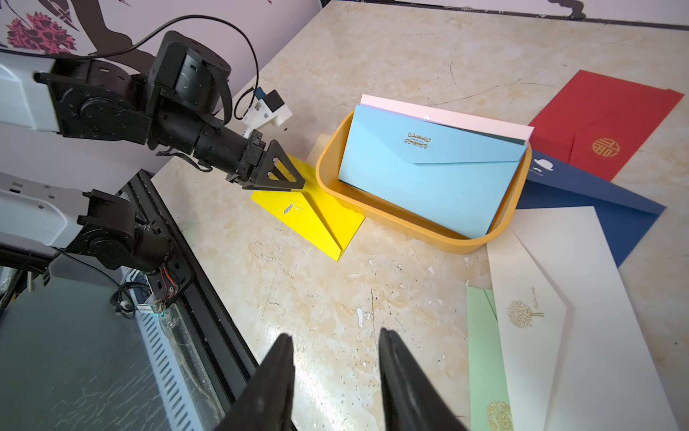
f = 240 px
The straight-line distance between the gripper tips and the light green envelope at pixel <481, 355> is 23.8 centimetres.
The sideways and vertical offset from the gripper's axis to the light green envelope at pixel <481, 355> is 15.1 centimetres to the right and 15.4 centimetres down.
